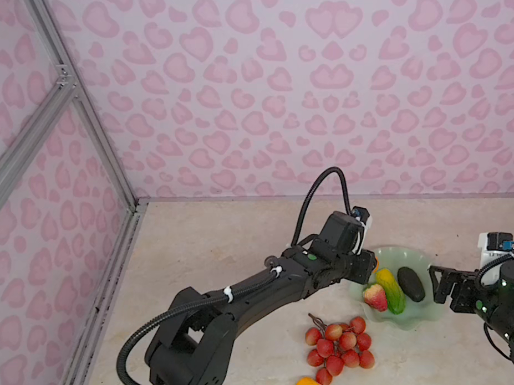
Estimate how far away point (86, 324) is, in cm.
103.0
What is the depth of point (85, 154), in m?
1.04
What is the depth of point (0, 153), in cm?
76.4
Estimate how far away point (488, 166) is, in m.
1.20
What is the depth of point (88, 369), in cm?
92.8
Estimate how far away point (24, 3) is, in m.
0.81
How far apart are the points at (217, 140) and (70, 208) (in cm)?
39.6
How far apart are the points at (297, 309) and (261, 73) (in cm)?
57.0
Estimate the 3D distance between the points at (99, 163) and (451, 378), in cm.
102.8
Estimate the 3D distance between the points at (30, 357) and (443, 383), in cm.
85.4
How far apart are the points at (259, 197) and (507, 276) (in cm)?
82.0
